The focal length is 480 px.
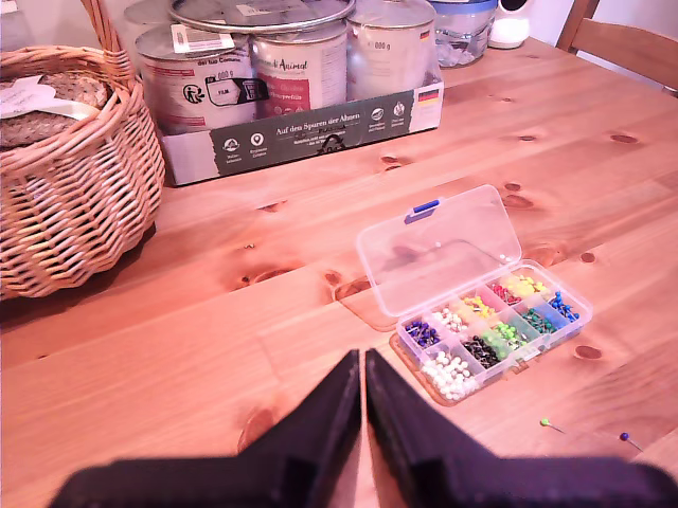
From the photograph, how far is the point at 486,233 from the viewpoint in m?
0.381

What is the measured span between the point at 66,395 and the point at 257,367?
12.1cm

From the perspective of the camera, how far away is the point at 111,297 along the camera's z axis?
14.34 inches

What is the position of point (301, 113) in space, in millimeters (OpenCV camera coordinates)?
(-43, -139, 457)

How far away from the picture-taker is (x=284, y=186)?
1.488 ft

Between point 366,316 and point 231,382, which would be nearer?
point 231,382

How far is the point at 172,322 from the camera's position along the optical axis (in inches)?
13.40

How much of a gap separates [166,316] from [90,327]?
0.054 meters

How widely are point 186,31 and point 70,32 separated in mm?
198

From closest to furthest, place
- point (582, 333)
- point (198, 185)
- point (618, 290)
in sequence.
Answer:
1. point (582, 333)
2. point (618, 290)
3. point (198, 185)

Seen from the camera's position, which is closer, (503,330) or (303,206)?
(503,330)

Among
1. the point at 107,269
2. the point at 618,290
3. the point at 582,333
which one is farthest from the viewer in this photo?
the point at 107,269

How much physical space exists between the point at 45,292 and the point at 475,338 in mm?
290

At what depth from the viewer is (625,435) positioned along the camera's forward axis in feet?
0.826

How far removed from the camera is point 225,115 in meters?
0.450

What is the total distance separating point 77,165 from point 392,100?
300 mm

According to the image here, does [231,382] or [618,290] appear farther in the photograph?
[618,290]

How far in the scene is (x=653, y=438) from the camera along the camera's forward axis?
252mm

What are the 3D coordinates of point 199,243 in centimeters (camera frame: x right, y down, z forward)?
(-12.3, -1.3, 40.2)

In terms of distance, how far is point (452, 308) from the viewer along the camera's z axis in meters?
0.320

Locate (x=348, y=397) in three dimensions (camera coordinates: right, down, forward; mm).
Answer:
(0, 29, 102)

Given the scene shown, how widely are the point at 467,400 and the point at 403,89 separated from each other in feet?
1.094

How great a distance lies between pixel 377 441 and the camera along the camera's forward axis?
0.103 meters
